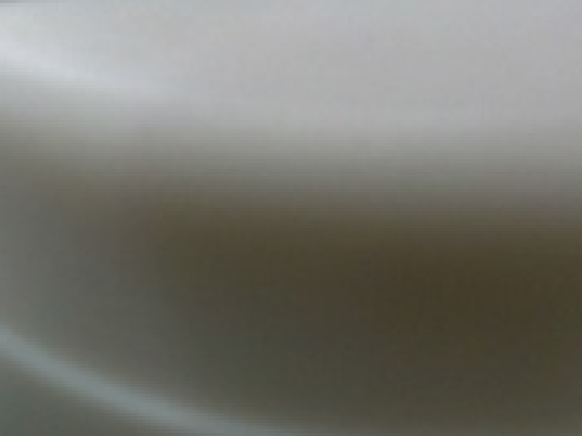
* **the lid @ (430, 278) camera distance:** 5 cm
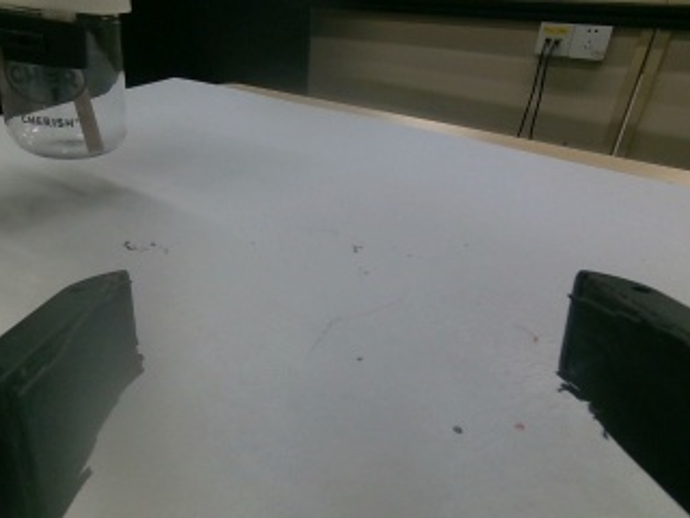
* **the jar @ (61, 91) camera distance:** 25 cm
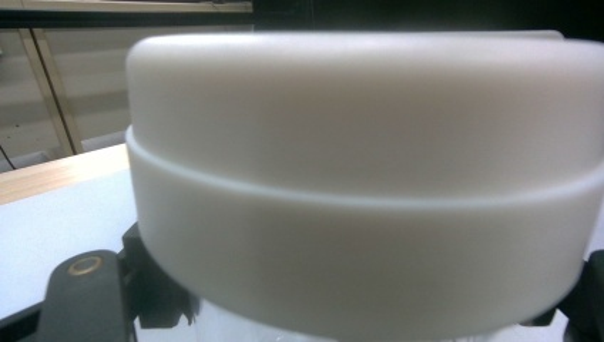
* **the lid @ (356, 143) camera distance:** 5 cm
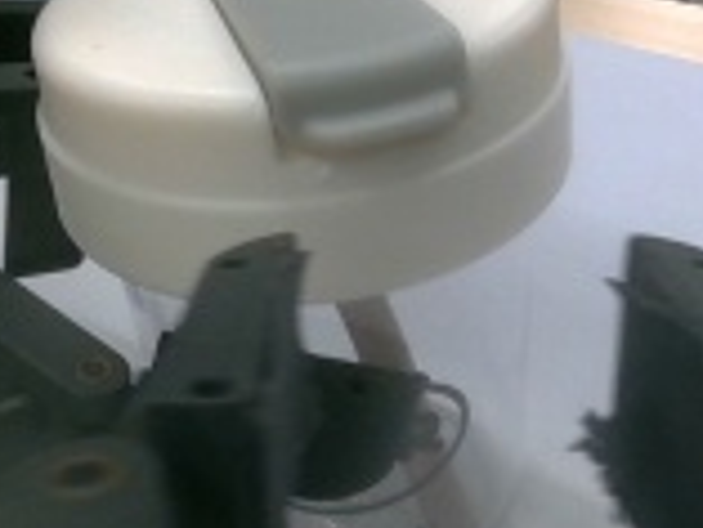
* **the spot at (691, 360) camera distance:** 8 cm
